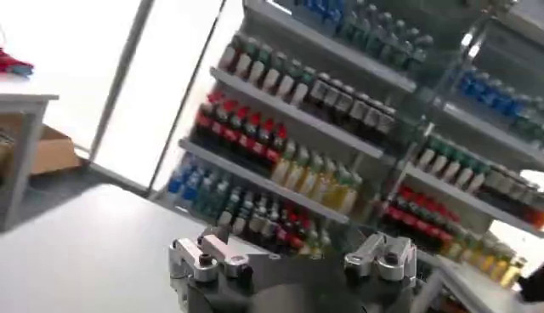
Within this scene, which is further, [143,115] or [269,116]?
[143,115]

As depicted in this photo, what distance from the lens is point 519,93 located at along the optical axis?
134.2 cm

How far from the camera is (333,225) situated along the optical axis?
1.501 meters

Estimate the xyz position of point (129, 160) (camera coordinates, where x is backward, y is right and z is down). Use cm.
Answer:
(-198.0, -101.5, 0.1)

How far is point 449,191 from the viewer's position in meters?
1.387

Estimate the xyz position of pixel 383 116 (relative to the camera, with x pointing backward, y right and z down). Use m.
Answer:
(-1.344, 0.533, -0.207)

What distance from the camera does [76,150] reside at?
6.395ft

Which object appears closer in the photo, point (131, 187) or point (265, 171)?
point (265, 171)

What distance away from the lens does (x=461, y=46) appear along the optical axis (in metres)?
1.159

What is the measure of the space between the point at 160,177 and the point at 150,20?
45.59 inches

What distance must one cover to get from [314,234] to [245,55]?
0.912 metres

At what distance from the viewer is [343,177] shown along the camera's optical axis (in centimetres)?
135.4

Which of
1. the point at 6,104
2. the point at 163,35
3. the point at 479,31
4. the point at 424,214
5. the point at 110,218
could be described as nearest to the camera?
the point at 110,218

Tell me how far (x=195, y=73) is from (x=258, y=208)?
0.681m

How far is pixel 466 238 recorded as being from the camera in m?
1.426

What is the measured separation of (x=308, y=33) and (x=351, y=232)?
923 millimetres

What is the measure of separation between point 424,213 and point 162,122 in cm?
169.2

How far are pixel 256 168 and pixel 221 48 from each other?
22.67 inches

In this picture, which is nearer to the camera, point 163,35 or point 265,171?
point 265,171

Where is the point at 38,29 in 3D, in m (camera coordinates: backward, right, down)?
(-1.821, -1.529, -0.853)

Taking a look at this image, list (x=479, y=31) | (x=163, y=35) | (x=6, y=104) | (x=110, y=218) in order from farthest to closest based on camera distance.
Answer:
1. (x=163, y=35)
2. (x=479, y=31)
3. (x=6, y=104)
4. (x=110, y=218)

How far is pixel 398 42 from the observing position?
1.295m

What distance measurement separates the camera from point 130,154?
197.2cm
